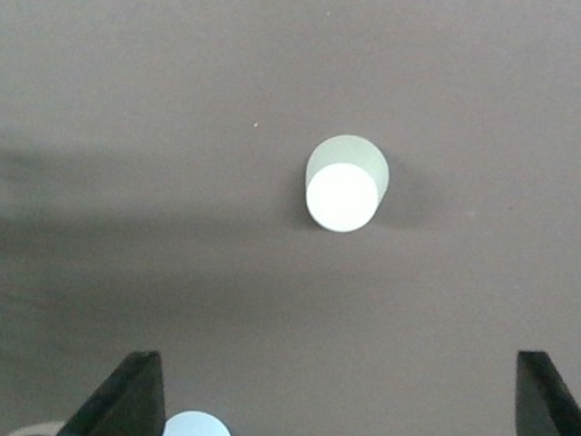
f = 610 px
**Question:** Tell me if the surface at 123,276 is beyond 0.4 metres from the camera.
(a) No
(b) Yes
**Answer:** (b) Yes

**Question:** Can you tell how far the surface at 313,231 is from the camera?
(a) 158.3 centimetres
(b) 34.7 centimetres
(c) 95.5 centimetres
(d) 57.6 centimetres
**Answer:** (d) 57.6 centimetres

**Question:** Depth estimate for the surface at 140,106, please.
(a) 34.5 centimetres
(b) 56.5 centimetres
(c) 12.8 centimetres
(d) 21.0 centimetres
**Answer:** (b) 56.5 centimetres

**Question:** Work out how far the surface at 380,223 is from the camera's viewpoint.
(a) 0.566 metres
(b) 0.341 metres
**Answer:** (a) 0.566 metres

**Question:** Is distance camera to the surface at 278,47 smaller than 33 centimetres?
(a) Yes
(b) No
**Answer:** (b) No

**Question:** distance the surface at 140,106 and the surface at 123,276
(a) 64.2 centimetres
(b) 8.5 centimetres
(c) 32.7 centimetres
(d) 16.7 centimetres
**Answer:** (d) 16.7 centimetres

